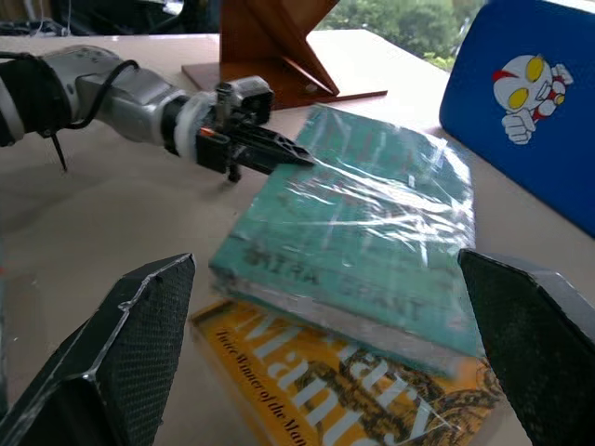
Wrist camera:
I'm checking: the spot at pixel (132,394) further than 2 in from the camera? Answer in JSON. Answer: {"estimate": true}
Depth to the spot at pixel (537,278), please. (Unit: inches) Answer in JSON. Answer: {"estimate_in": 2.8}
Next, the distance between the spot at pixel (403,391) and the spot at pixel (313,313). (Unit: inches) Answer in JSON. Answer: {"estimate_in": 2.8}
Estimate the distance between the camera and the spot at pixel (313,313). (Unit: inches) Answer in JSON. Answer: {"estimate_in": 8.5}
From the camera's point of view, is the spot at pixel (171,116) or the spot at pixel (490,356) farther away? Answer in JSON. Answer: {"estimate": "spot at pixel (171,116)"}
